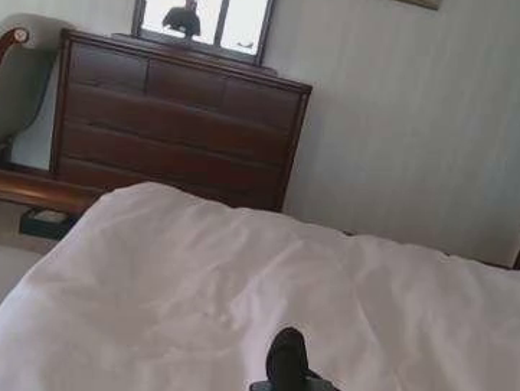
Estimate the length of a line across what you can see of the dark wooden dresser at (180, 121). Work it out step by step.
Real size ~ 115.0 cm
Edge pixels: (56, 106), (299, 136)
Size in pixels = sqrt((299 - 56)**2 + (136 - 106)**2) = 245 px
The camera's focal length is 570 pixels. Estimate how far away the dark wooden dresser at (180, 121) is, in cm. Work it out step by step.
Depth = focal length * real size / size in pixels = 570 * 115.0 / 245 = 267.6 cm
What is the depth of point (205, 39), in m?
3.004
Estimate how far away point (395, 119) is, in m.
3.219
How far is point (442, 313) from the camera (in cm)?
96.0
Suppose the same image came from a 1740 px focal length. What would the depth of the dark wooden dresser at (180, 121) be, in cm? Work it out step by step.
Depth = focal length * real size / size in pixels = 1740 * 115.0 / 245 = 816.7 cm
